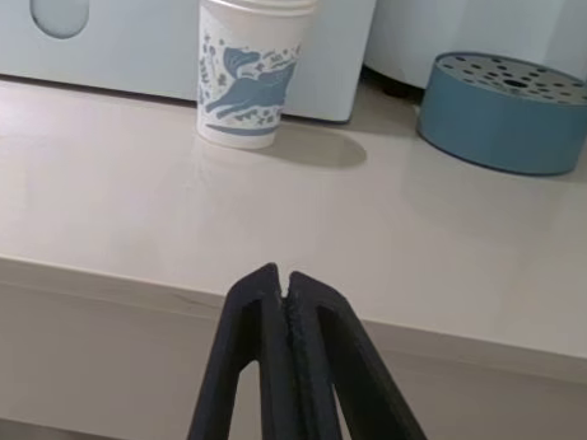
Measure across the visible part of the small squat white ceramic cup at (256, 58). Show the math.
Real size ≈ 5.9 cm
Edges: (199, 50), (295, 64)
Size in the image = sqrt((295 - 199)^2 + (64 - 50)^2) = 97 px
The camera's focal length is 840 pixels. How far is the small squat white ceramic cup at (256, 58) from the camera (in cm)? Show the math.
Distance from the camera = focal length * real size / size in the image = 840 * 5.9 / 97 = 51.1 cm
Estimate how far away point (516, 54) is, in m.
0.635
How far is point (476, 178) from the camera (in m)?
0.552
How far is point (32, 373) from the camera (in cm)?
42.7
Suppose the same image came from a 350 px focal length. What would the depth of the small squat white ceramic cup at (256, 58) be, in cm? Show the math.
Distance from the camera = focal length * real size / size in the image = 350 * 5.9 / 97 = 21.3 cm
